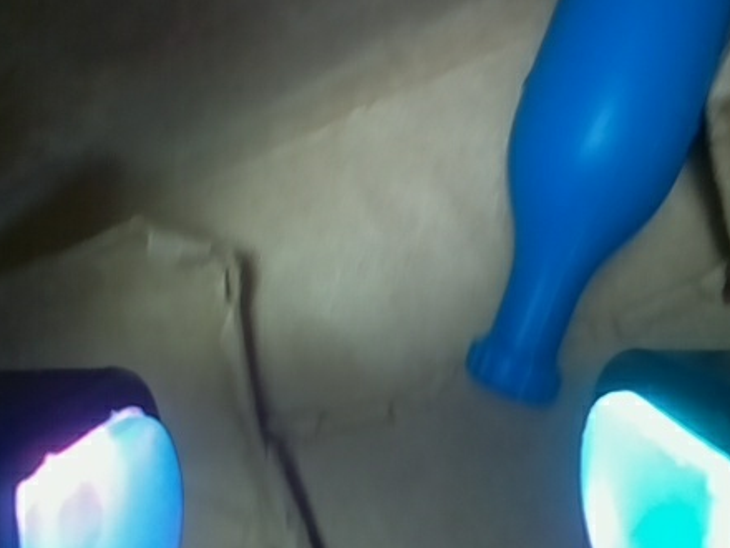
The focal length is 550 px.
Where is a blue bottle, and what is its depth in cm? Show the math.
Pixel: (632, 92)
Opposite edges: (525, 87), (689, 149)
Apparent span = √((689 − 525)² + (149 − 87)²) = 175 px
True span ≈ 3.2 cm
Distance from the camera = focal length × true span / apparent span = 550 × 3.2 / 175 = 10.1 cm
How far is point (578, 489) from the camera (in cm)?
11.2
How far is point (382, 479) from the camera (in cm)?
11.5
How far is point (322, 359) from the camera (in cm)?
11.9
